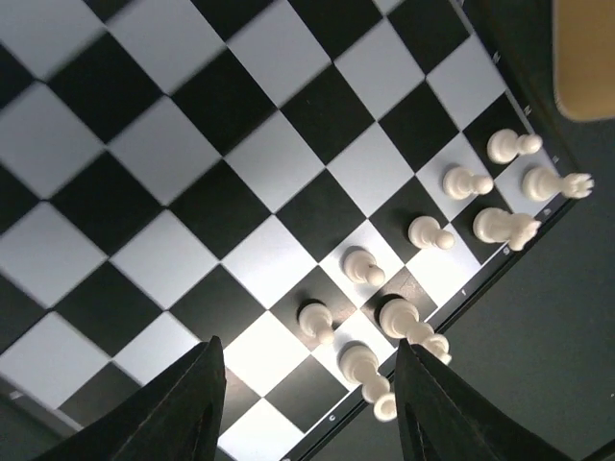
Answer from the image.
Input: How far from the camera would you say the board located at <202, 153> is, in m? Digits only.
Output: 0.156
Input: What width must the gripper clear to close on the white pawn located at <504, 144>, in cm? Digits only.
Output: 1.3
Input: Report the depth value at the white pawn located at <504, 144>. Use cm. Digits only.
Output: 18.1
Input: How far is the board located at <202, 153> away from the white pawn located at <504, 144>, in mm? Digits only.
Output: 142
